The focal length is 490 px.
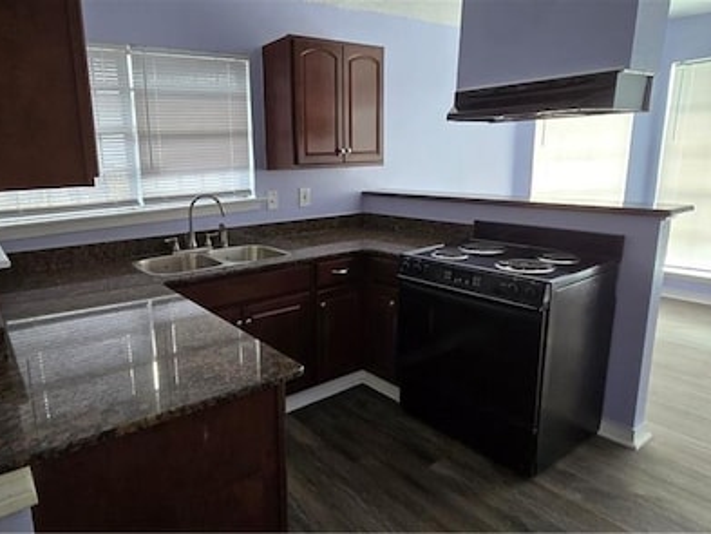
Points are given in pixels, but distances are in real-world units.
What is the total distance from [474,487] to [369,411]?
733 millimetres

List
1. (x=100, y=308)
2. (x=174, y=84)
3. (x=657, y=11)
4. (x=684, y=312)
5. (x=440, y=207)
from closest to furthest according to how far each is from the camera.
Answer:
1. (x=100, y=308)
2. (x=657, y=11)
3. (x=174, y=84)
4. (x=440, y=207)
5. (x=684, y=312)

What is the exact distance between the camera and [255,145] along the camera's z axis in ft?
10.0

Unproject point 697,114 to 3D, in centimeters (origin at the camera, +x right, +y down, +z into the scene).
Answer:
(295, -134, 489)

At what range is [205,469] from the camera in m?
1.18

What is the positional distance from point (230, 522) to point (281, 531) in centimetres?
18

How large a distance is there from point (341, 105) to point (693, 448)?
253cm

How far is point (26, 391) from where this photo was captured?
101 centimetres

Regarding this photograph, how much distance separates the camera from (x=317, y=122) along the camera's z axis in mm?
2971

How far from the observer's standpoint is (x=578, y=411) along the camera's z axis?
2459 mm

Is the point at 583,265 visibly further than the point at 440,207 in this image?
No

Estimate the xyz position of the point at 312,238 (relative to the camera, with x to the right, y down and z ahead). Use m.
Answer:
(-0.30, -0.19, 3.22)

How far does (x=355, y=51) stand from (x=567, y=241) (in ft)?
5.38

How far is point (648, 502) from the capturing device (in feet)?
7.15

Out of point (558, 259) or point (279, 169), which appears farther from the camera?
point (279, 169)

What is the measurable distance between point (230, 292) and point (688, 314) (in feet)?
13.4

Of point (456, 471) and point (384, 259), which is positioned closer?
point (456, 471)

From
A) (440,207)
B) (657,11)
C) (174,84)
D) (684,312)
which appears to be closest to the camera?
(657,11)

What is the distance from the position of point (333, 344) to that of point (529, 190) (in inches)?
123

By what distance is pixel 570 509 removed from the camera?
6.90 ft

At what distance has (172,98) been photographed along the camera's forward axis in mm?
2637

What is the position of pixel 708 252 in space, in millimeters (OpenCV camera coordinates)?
(3130, -132, 5048)

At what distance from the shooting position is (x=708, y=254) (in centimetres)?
505
